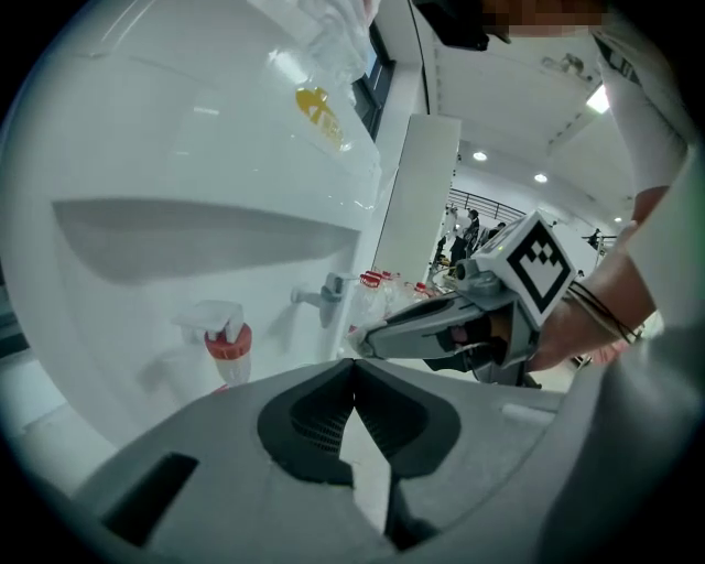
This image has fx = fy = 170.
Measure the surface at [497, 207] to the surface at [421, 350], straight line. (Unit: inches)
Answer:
Approx. 318 in.
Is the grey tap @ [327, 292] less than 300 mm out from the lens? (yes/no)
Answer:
Yes.
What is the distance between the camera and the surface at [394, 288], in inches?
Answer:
Approx. 46 in.
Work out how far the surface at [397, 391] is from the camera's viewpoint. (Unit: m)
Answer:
Approx. 0.06 m.
